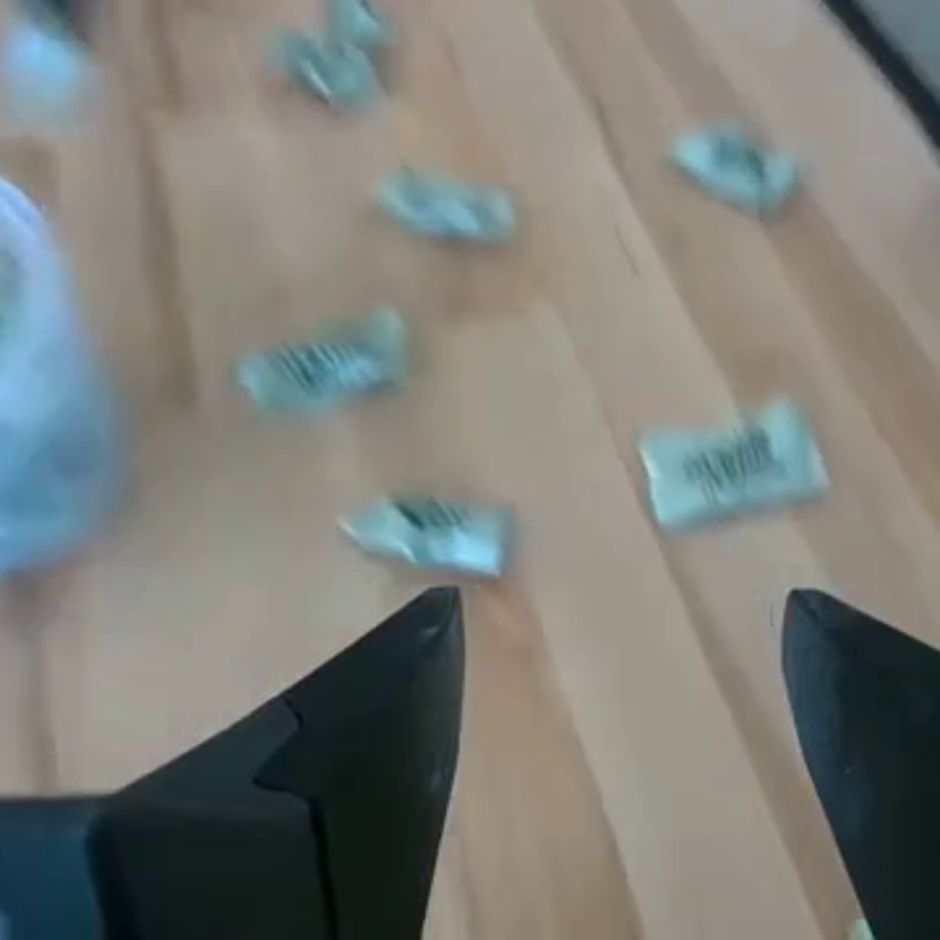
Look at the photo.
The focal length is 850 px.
**What's the real length of the small packet at pixel (727, 471), longest dimension? Tell me briefly.**
Best guess, 0.058 m.

**How far into the scene is the small packet at pixel (727, 471), counting from the camera? Tell me briefly.**
Around 0.278 m.

